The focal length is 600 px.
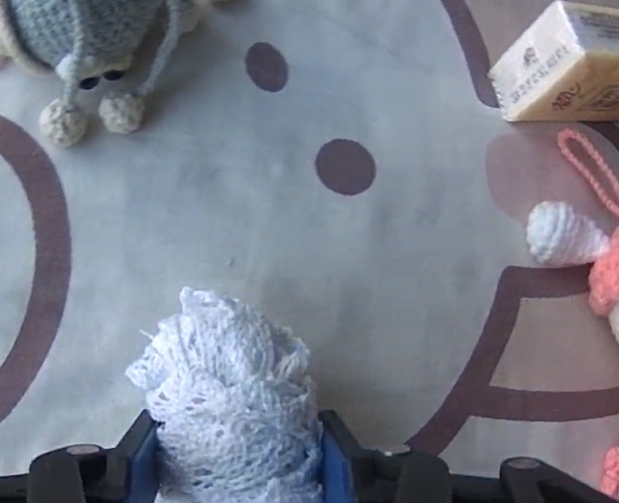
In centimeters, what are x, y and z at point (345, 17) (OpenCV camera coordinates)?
(1.6, -9.1, 21.9)

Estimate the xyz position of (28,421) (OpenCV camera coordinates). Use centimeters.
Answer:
(-8.7, 5.3, 16.5)

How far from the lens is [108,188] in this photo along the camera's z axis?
185 millimetres

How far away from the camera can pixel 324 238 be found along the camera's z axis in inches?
7.82

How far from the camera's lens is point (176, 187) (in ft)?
0.624

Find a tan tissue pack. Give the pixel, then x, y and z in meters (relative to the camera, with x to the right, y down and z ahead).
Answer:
[589, 64], at (0.098, -0.065, 0.183)

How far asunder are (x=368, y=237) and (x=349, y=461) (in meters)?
0.104

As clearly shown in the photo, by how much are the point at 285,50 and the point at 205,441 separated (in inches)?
5.66

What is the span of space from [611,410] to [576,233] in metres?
0.076

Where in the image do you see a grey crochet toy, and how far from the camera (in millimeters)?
(83,25), 152 millimeters

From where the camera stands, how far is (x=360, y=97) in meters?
0.213

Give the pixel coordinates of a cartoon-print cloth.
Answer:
(163, 200)

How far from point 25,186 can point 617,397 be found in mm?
239

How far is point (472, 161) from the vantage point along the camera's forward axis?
0.219 metres

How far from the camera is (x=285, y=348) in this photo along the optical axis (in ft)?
0.453

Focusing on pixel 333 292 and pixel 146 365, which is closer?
pixel 146 365

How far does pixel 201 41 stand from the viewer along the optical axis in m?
0.202

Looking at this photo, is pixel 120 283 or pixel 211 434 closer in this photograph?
pixel 211 434

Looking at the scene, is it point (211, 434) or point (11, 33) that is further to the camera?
point (11, 33)

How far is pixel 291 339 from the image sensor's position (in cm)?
14.0
